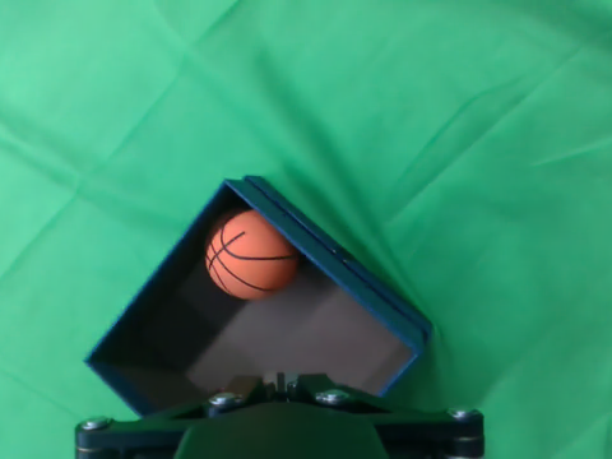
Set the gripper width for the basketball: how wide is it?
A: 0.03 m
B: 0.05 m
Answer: B
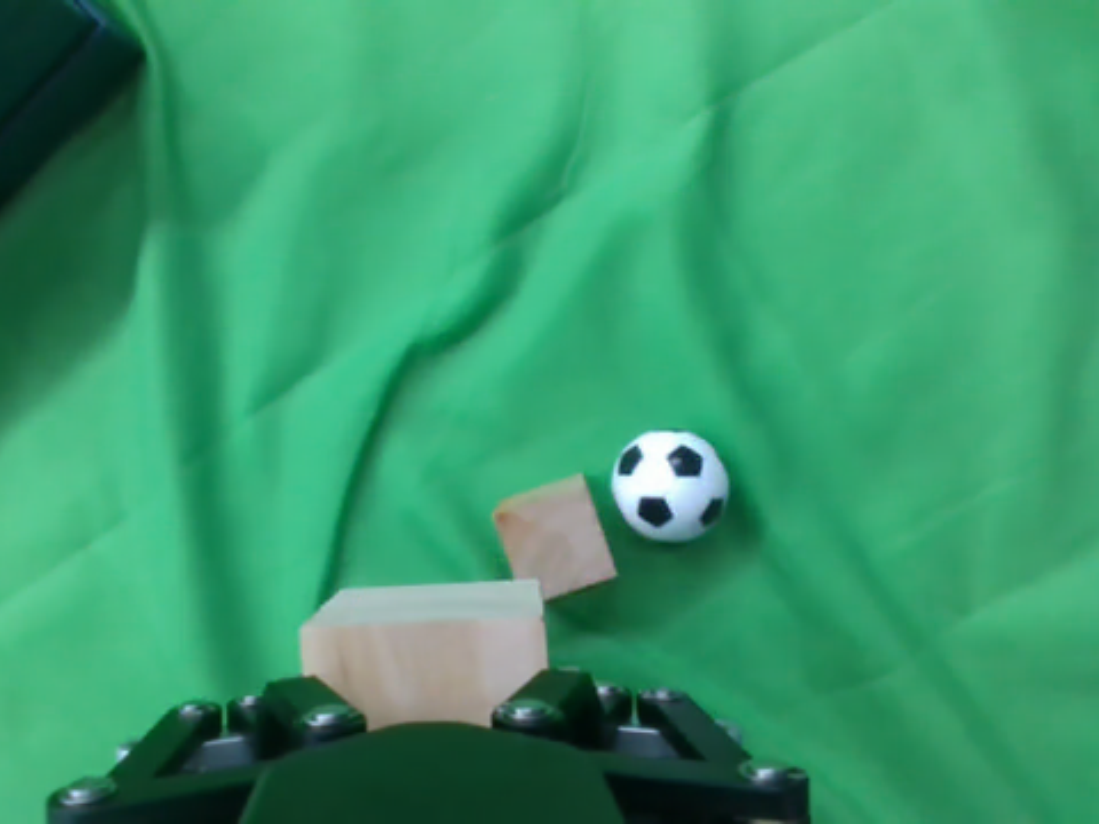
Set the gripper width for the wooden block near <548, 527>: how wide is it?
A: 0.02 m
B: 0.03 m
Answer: B
